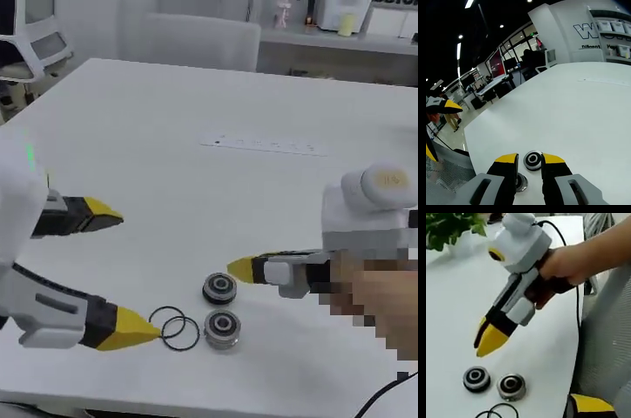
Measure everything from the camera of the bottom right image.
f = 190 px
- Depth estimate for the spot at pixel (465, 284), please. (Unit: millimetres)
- about 591 mm
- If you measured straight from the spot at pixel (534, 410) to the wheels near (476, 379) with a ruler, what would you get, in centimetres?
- about 10.2 cm
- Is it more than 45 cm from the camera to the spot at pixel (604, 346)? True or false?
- false
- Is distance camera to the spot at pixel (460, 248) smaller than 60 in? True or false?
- true
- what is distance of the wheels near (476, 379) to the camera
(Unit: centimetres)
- about 26.5 cm
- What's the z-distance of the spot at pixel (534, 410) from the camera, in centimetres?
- about 23.8 cm
